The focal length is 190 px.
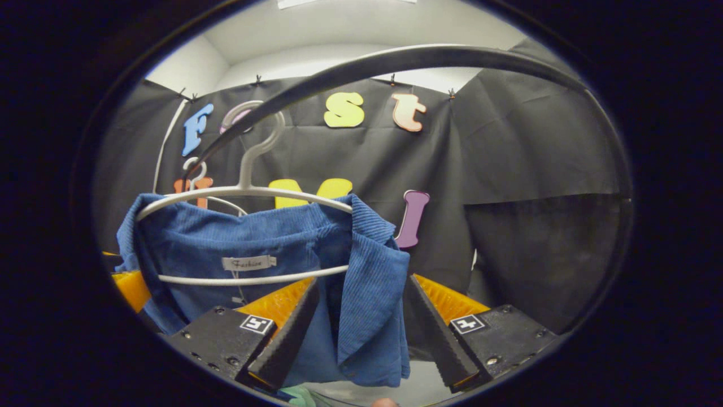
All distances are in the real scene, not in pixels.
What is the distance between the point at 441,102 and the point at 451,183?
54.9 centimetres

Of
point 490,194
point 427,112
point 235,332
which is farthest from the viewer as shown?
point 427,112

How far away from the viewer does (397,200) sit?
715 mm

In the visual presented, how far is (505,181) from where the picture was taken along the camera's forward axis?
1.691 feet

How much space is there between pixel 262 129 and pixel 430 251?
954 mm

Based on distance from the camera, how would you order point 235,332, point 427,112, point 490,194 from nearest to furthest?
1. point 235,332
2. point 490,194
3. point 427,112

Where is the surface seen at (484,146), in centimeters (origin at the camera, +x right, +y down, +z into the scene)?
(54.6, -36.0, 59.1)

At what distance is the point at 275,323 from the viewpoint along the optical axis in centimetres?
7.6

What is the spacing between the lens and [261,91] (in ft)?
2.086

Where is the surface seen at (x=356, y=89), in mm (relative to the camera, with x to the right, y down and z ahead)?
(0, -722, 687)

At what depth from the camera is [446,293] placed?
0.349 feet

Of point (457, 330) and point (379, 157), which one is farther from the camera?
point (379, 157)

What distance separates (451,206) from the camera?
749 millimetres

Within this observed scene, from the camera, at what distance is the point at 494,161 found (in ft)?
1.826

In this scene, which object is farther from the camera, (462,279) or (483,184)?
(462,279)

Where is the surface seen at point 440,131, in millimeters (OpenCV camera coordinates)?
(405, -488, 736)

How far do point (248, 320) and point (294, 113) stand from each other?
2.897ft

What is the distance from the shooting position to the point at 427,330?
8.8cm

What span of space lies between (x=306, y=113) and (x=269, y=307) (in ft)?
2.791

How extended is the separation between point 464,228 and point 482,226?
9.9 cm

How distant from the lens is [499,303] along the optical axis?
0.521 metres

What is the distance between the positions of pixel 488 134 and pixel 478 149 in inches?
3.91
